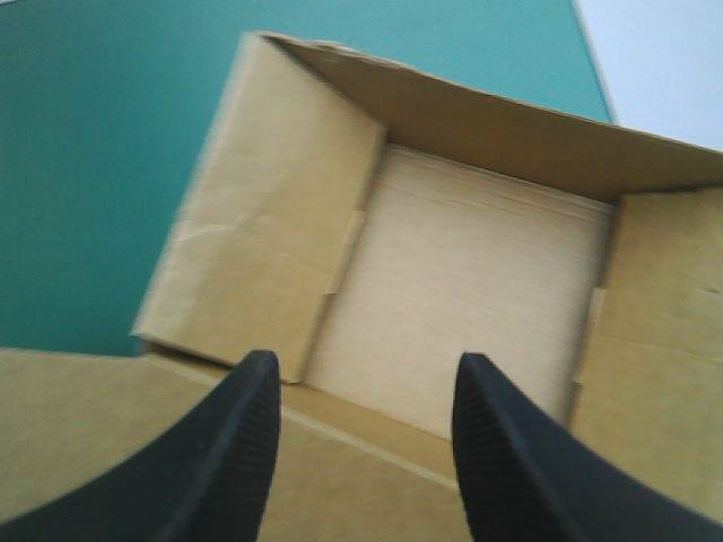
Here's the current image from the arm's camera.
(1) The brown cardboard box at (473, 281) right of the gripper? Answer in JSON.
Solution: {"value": true}
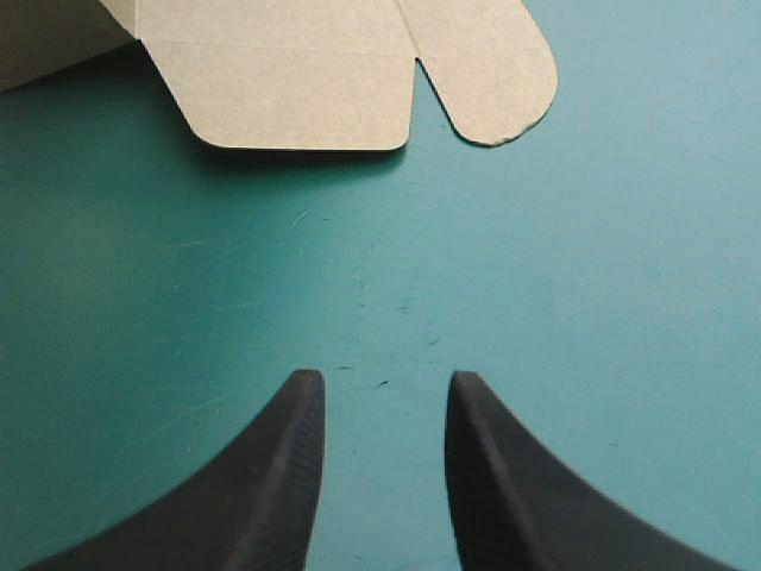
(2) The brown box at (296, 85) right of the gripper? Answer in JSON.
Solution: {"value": false}
